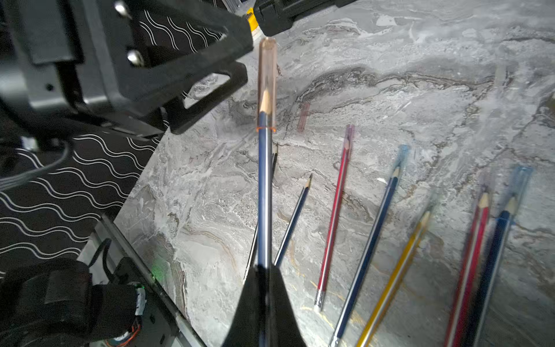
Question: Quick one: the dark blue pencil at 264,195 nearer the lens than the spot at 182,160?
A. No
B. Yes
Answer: B. Yes

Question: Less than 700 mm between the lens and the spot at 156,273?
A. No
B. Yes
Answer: B. Yes

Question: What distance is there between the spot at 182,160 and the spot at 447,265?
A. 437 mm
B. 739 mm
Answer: A. 437 mm

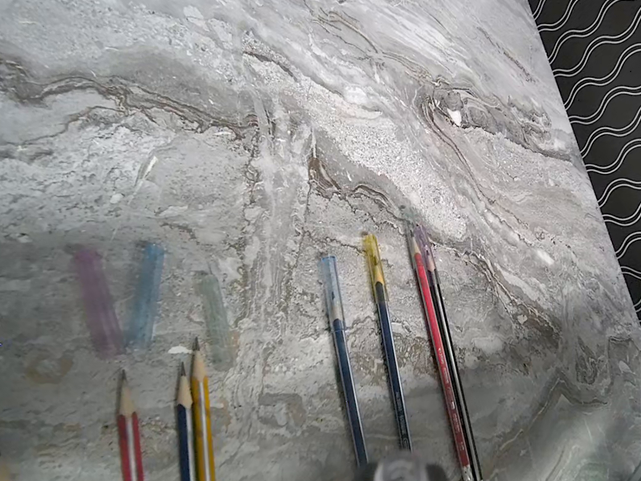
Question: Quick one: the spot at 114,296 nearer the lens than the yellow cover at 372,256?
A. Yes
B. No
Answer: A. Yes

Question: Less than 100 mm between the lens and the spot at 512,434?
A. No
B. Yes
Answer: A. No

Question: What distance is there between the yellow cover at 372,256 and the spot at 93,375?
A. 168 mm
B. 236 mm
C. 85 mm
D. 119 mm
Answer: A. 168 mm

